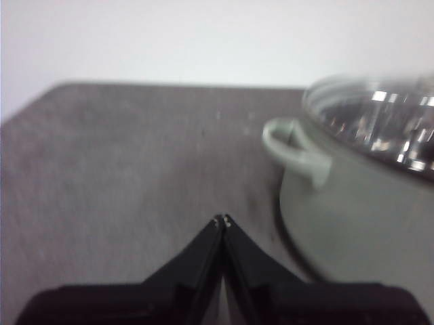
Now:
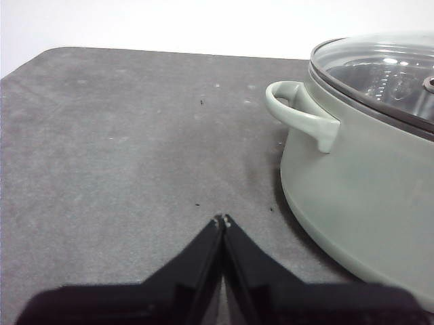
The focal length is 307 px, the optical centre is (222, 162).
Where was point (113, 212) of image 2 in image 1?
[119, 243]
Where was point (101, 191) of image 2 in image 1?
[107, 223]
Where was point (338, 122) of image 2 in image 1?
[330, 160]
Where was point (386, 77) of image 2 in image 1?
[376, 114]
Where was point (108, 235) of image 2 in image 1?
[114, 266]
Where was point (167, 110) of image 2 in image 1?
[170, 140]
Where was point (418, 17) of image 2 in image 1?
[408, 49]
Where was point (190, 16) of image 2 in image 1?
[192, 51]
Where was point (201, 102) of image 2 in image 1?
[203, 133]
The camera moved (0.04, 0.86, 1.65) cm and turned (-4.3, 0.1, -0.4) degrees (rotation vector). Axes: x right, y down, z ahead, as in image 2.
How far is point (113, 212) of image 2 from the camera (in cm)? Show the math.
In image 1: (119, 243)
Lens distortion: small
With the camera's turn undone = (119, 243) rotated by (4.3, -0.1, 0.4) degrees = (120, 218)
Parallax in x = 120 − 113 = 7 px, too small to triangulate
Depth by eye ≈ 28.6 cm
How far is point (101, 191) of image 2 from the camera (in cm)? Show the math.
In image 1: (107, 223)
Lens distortion: small
With the camera's turn undone = (107, 223) rotated by (4.3, -0.1, 0.4) degrees = (107, 199)
Parallax in y = 199 − 191 = 8 px, too small to triangulate
Depth by eye ≈ 30.9 cm
